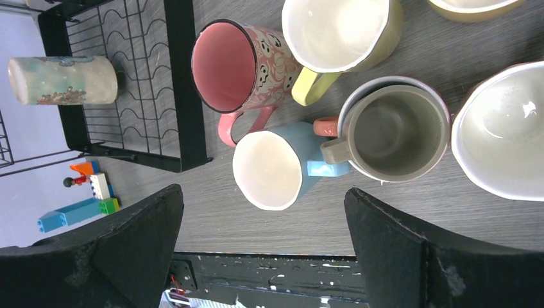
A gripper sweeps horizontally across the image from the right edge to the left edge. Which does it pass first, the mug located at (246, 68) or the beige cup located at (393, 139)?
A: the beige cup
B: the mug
A: the beige cup
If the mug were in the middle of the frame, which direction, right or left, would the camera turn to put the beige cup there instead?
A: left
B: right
B: right
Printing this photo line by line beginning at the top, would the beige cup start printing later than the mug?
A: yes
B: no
A: yes
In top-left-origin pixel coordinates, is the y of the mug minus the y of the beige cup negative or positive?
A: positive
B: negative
B: negative
